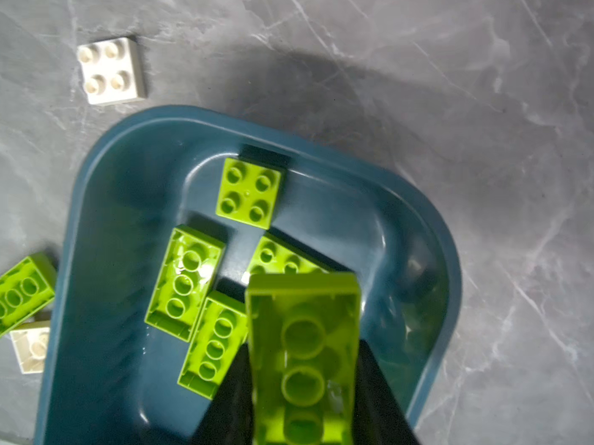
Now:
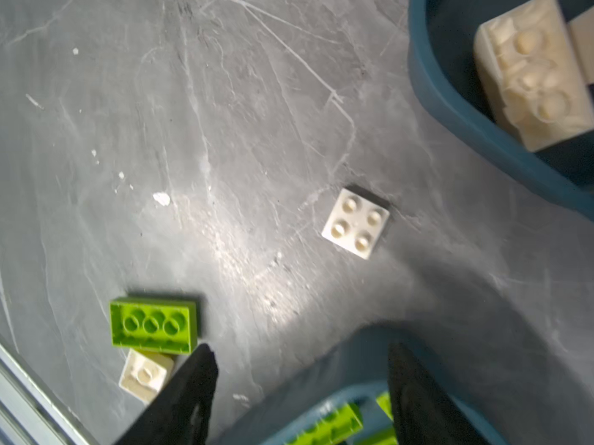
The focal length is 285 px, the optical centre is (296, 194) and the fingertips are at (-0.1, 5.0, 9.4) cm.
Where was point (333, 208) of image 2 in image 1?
[83, 72]
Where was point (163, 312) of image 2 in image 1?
[19, 278]
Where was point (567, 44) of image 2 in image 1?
out of view
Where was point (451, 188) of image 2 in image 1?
out of view
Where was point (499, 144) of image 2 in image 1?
out of view
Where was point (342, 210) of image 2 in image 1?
[85, 65]
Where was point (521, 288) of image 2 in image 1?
[282, 28]
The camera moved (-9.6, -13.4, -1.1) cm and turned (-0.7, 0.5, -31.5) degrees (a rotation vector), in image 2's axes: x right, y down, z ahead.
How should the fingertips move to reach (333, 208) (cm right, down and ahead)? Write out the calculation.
Same point in image 1: (83, 72)
Lens distortion: small
With the camera's turn undone = (83, 72) rotated by (0.7, -0.5, 31.5) degrees = (175, -28)
Parallax in y = -28 - 208 = -236 px
Pixels from centre = -28 - 194 = -222 px
Depth = (focal length × move down - pixels from centre × move ahead) / parallax = (285 × (-13.4) - (-222) × (-1.1)) / (-236) = (-3819 - 244.2) / (-236) = -4063.2 / (-236) = 17.2 cm
Right of the camera = (x - centre x) × depth / focal length = (333 - 296) × 17.2 / 285 = 2.2 cm
Down from the camera = (y - centre y) × depth / focal length = (208 - 194) × 17.2 / 285 = 0.8 cm
Offset = (right, down, depth) - fingertips = (2.2, 0.8, 17.2) - (-0.1, 5.0, 9.4) = (2.3, -4.2, 7.8) cm
Between the fingers? no
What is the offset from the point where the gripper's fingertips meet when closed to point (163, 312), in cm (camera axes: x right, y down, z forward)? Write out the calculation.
Same point in image 1: (19, 278)
Lens distortion: small
With the camera's turn undone = (19, 278) rotated by (0.7, -0.5, 31.5) degrees = (12, 116)
Parallax in y = 116 - 312 = -196 px
Pixels from centre = 116 - 194 = -78 px
Depth = (focal length × move down - pixels from centre × move ahead) / parallax = (285 × (-13.4) - (-78) × (-1.1)) / (-196) = (-3819 - 85.8) / (-196) = -3904.8 / (-196) = 19.9 cm
Right of the camera ≈ -9.3 cm
Down from the camera ≈ 7.7 cm
Offset = (right, down, depth) - fingertips = (-9.3, 7.7, 19.9) - (-0.1, 5.0, 9.4) = (-9.2, 2.7, 10.5) cm
Between the fingers? no
